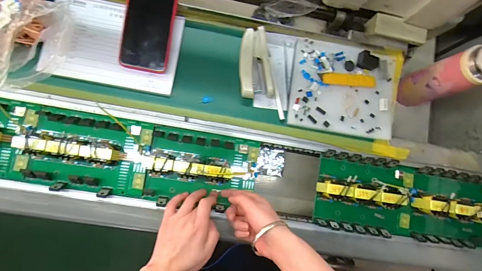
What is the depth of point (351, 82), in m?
0.509
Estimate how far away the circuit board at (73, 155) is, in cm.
45.5
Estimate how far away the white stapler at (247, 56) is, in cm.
50.3
